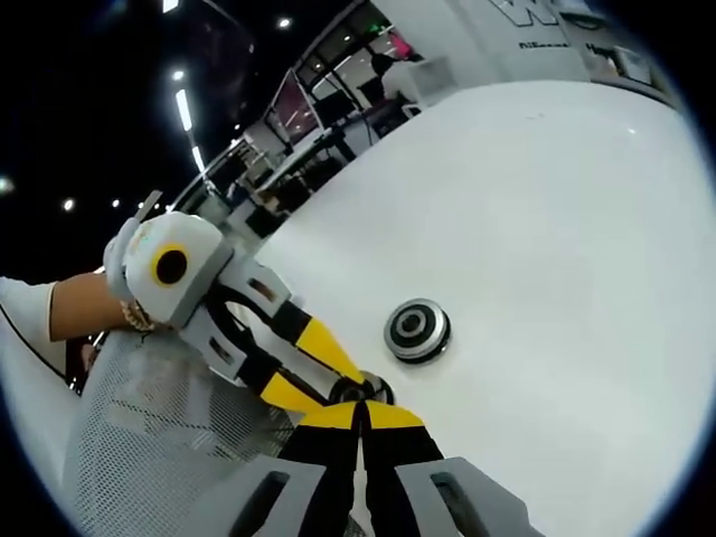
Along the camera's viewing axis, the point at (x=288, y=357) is 224 mm out.
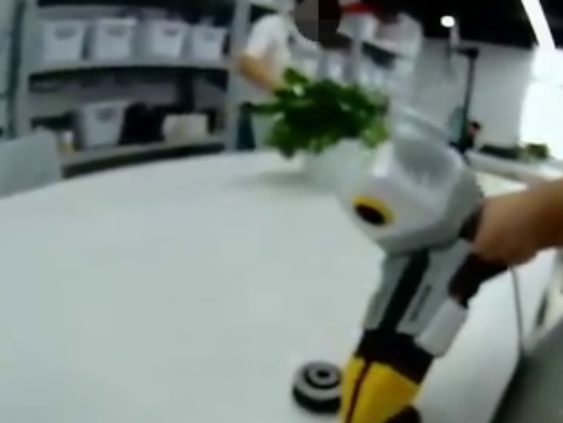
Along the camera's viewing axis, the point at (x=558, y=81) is 3829 mm out.
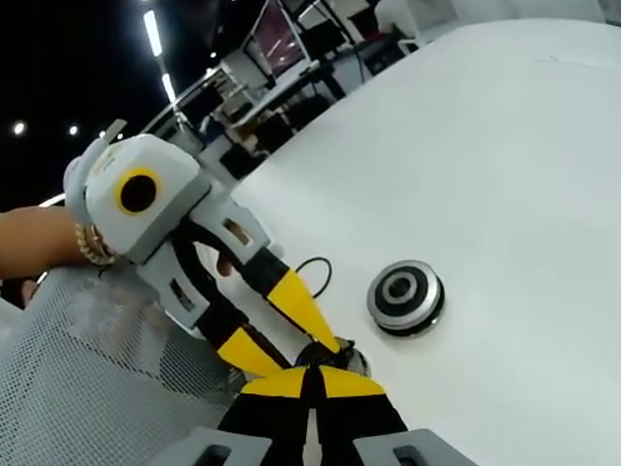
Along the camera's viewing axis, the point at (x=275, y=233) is 305 mm out.
